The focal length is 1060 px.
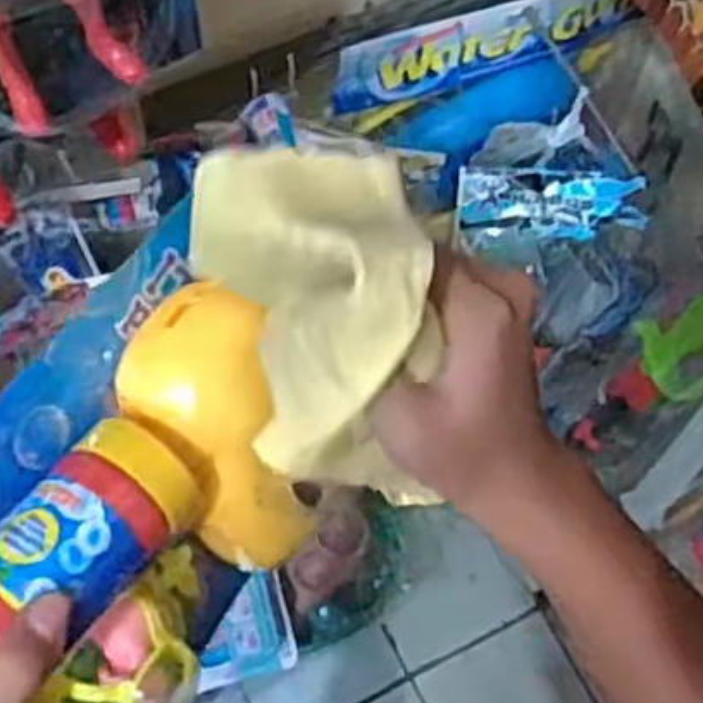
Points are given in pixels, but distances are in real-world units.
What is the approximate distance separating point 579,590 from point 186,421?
0.155 metres

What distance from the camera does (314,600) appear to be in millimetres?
1286

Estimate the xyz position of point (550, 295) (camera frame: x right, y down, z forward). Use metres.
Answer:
(0.162, -0.046, 0.873)

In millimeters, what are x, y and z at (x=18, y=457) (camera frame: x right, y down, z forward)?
(-114, 36, 359)

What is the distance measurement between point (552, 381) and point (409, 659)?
1.695ft

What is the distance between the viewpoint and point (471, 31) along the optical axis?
0.811 m

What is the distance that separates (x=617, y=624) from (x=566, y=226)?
0.478 metres

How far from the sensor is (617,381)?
36.26 inches

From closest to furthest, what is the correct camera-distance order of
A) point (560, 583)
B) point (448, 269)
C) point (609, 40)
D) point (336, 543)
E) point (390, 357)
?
1. point (390, 357)
2. point (448, 269)
3. point (560, 583)
4. point (609, 40)
5. point (336, 543)

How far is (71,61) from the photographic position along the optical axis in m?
0.481

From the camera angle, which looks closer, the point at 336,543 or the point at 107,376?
the point at 107,376

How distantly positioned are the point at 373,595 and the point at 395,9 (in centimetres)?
75.0

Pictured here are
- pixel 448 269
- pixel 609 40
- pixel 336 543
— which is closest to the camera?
pixel 448 269

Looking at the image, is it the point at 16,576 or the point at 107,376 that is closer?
the point at 16,576

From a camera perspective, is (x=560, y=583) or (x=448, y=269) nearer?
(x=448, y=269)

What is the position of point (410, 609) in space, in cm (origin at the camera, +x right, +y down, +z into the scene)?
(7.7, 33.8, 139.7)

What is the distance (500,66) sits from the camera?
0.861 meters

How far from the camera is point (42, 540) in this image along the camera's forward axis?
1.089 ft

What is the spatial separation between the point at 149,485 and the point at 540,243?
54.3cm

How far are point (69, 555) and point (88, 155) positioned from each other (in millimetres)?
450

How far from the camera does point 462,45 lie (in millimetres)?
820

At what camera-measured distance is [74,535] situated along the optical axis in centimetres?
33.5

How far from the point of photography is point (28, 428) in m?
0.362
